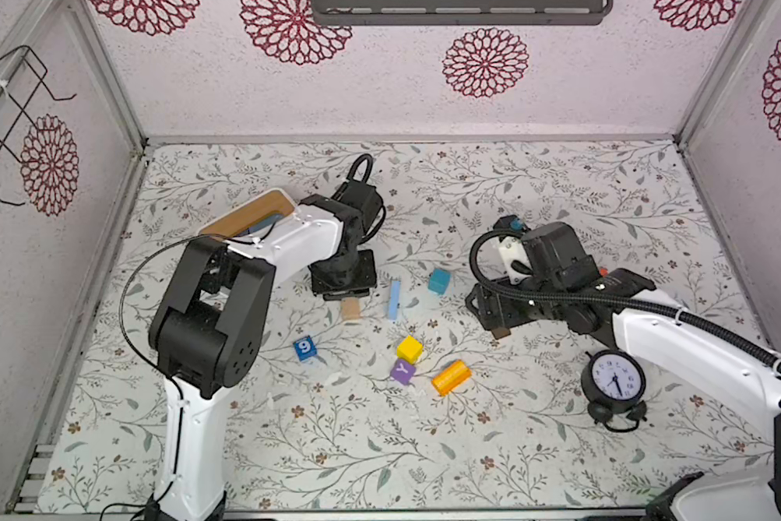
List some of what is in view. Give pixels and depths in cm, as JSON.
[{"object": "yellow wooden cube", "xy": [410, 350], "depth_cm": 91.6}, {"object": "purple letter Y cube", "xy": [402, 371], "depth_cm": 90.3}]
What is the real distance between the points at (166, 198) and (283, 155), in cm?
24.7
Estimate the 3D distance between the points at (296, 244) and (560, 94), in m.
0.781
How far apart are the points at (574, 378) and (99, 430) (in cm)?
72.4
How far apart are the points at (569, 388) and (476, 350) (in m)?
0.151
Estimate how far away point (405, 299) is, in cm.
99.8
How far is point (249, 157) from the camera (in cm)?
121.3
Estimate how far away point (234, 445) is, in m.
0.844
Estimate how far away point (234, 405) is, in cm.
88.3
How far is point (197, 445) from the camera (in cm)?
59.5
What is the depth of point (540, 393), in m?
0.894
